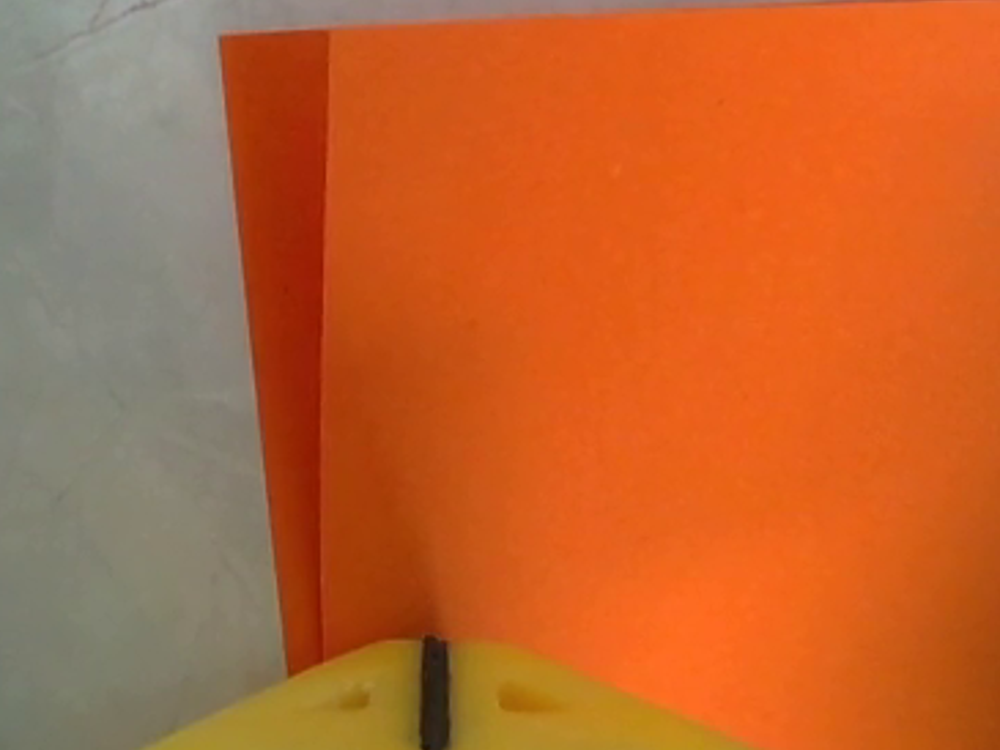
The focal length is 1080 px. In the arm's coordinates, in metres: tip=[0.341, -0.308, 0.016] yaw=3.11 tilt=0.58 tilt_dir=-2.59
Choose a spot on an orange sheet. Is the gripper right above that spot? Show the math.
Orange sheet: pixel (656, 318)
Where the gripper would land: (429, 698)
Gap right in the picture ≈ 0.022 m
Gap up in the picture ≈ 0.032 m
Picture right, in the arm's axes = (cos(yaw), sin(yaw)) = (cos(3.11), sin(3.11)) = (-1.000, 0.032)
Picture up, in the arm's axes = (-sin(yaw), cos(yaw)) = (-0.032, -1.000)
Move = gap right × picture right + gap up × picture up = 0.022 × (-1.000, 0.032) + 0.032 × (-0.032, -1.000) = (-0.023, -0.031) m
Target = tip + move = (0.341, -0.308) + (-0.023, -0.031) = (0.318, -0.339) m
Distance to move = √((-0.023)² + (-0.031)²) = 0.039 m
Lined up (within 0.02 m)? 0.039 ≥ 0.02, so no
